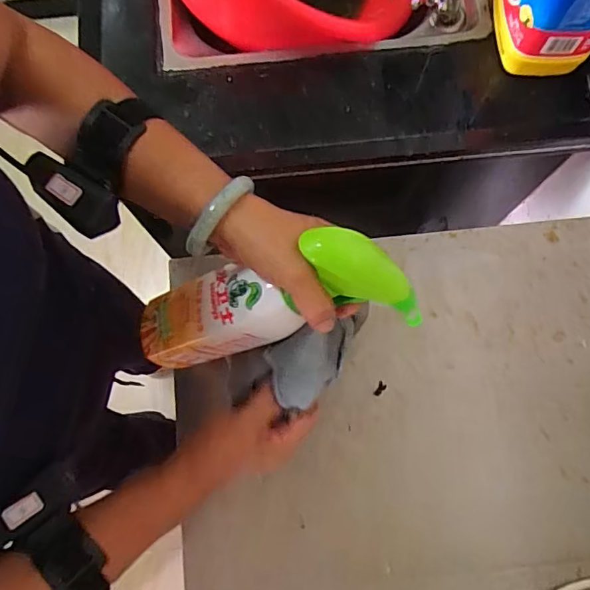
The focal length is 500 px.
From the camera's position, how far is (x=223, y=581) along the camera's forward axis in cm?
46.2

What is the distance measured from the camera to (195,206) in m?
0.35

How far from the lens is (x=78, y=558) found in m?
0.35

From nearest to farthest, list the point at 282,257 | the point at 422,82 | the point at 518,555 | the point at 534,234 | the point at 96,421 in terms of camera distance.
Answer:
the point at 282,257 → the point at 518,555 → the point at 534,234 → the point at 422,82 → the point at 96,421

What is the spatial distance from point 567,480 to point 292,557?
274 millimetres

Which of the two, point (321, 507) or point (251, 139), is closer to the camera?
point (321, 507)

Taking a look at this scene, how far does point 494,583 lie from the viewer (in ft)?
1.51

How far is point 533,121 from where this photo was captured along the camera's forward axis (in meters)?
0.57

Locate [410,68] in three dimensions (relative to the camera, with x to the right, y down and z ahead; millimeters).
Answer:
(139, -272, 595)

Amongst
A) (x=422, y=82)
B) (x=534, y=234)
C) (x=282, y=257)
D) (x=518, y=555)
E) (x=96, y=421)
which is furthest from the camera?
(x=96, y=421)

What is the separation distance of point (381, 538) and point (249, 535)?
12.4 cm

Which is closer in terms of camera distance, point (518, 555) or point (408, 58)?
point (518, 555)

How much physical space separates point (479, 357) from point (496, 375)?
0.02m

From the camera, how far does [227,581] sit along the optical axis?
462mm

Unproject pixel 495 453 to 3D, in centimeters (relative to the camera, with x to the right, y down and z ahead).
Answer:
(19.5, 15.4, 48.3)

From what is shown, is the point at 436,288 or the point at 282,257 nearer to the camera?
the point at 282,257

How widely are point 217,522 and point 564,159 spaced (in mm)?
634

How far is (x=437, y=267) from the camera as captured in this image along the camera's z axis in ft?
1.75

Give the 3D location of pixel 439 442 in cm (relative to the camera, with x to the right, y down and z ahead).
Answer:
(14.2, 14.5, 48.9)

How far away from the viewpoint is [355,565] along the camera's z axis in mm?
465

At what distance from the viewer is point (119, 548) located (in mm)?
369

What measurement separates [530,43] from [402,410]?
0.40 metres

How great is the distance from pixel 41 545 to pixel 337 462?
10.22 inches
